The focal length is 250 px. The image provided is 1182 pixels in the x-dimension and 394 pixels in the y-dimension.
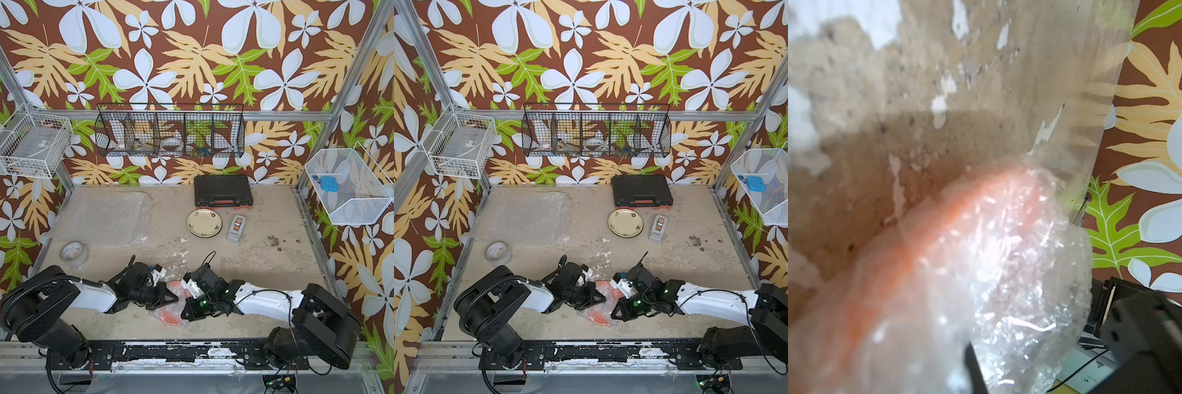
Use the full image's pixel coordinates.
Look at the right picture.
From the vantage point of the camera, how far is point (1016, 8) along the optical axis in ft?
0.29

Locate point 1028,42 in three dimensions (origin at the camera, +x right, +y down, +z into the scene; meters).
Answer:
(0.016, -0.058, 0.106)

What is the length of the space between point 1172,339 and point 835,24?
18.1 centimetres

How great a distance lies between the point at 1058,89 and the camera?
16.4 cm

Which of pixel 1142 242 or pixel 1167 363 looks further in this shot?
pixel 1142 242

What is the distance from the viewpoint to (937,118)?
6.7 cm

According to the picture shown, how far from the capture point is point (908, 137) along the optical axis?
2.34 inches

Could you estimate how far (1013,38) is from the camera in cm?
9.4

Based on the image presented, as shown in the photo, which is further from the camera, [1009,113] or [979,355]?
[1009,113]

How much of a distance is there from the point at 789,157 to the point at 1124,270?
2.349ft

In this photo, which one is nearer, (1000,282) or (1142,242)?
(1000,282)

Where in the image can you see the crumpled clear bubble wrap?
(1015, 260)

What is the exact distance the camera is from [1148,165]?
57.0 centimetres

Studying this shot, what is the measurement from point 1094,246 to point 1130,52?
1.296 feet

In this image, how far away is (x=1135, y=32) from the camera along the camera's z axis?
0.53 m

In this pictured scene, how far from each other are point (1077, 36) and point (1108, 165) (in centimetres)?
47.9

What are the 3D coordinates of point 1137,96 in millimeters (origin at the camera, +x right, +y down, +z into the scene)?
(296, -187, 551)

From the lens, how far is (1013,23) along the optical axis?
3.57 inches
